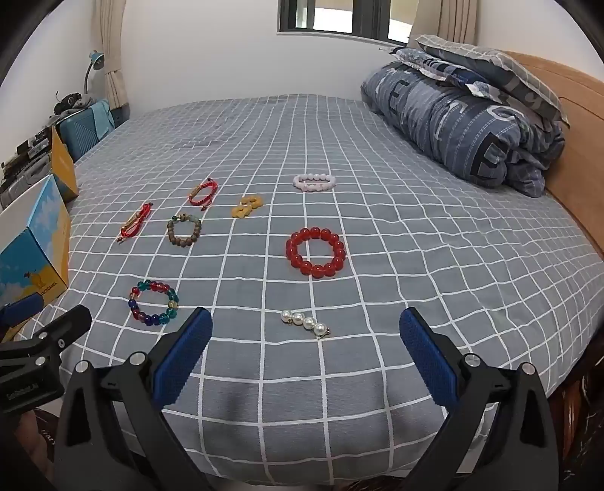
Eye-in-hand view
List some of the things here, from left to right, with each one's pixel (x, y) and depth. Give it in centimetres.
- red string bracelet: [132, 226]; 28.8 cm
- multicolored bead bracelet: [171, 312]; 19.4 cm
- brown bead bracelet: [182, 242]; 26.8 cm
- red string bracelet: [206, 201]; 35.0 cm
- red bead bracelet: [307, 268]; 25.3 cm
- pearl hair clip: [320, 330]; 19.5 cm
- pearl hair clip: [330, 182]; 39.7 cm

